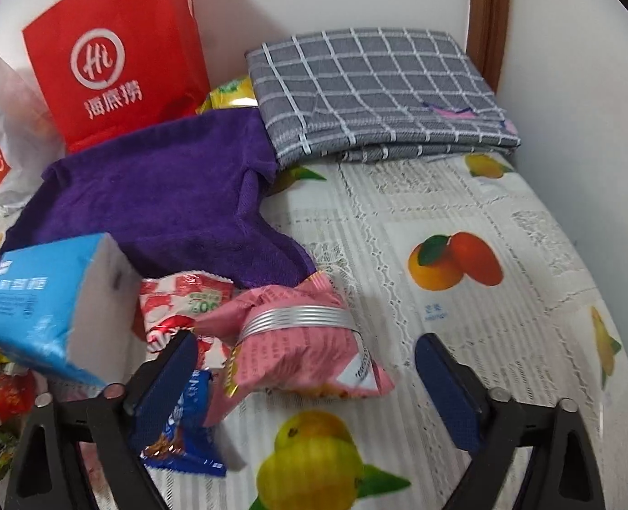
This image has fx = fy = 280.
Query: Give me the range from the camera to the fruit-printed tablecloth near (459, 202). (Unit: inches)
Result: 9.1 inches
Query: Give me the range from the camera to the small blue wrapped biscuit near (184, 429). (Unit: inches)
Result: 4.4 inches
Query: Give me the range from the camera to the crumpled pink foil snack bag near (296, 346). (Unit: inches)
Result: 3.9 inches
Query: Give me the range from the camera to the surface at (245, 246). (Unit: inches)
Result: 6.4 inches
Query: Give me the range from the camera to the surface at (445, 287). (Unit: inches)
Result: 6.9 inches
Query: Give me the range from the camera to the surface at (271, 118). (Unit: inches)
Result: 10.0 inches
